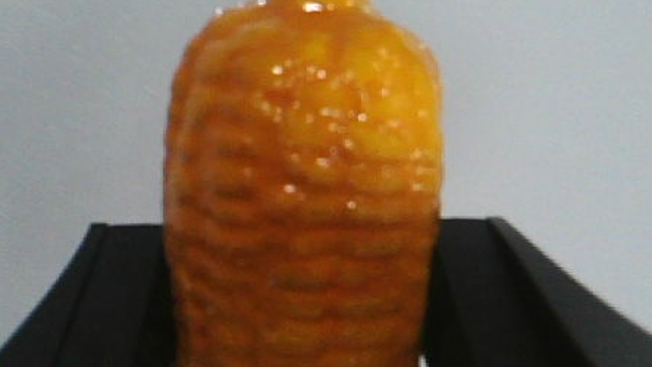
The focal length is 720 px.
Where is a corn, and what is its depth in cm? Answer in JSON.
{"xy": [301, 165], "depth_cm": 9.2}
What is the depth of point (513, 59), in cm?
21.2
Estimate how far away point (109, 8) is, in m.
0.20
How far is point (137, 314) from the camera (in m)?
0.09
